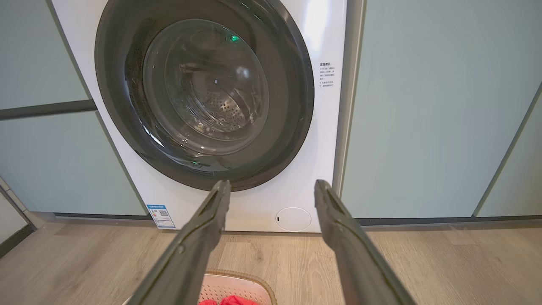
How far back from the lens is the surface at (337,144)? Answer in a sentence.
It's 535 mm away.
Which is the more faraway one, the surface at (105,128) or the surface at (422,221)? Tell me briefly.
The surface at (422,221), by depth.
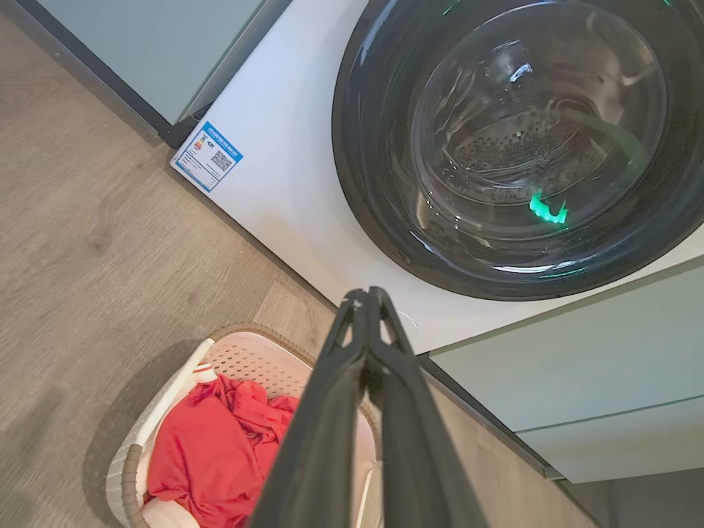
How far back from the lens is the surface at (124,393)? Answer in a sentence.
It's 447 mm away.
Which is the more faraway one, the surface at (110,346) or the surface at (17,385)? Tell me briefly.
The surface at (110,346), by depth.
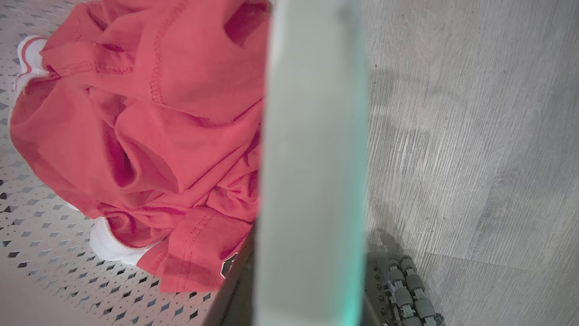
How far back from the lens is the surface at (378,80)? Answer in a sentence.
It's 370 mm away.
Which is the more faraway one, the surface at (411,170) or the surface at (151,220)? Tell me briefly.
The surface at (411,170), by depth.
